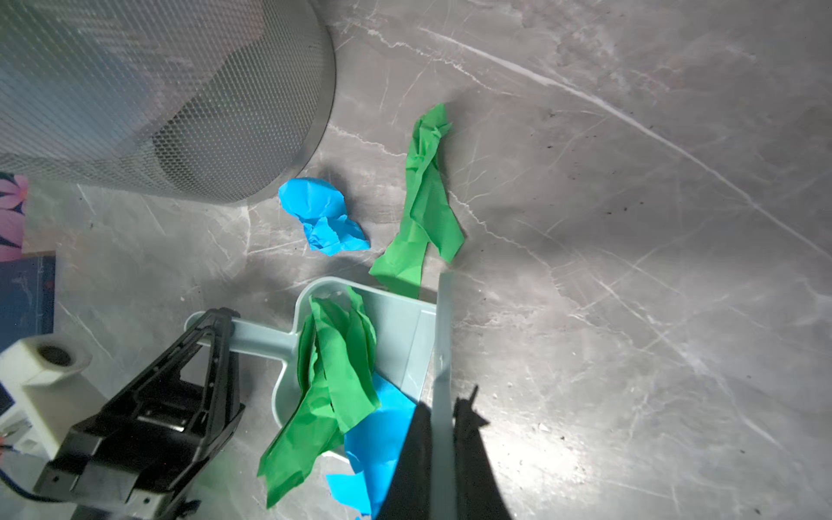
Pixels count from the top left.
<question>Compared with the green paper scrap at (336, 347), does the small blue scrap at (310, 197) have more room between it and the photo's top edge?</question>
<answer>No.</answer>
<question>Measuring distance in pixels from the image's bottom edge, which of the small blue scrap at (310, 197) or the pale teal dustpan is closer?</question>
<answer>The pale teal dustpan.</answer>
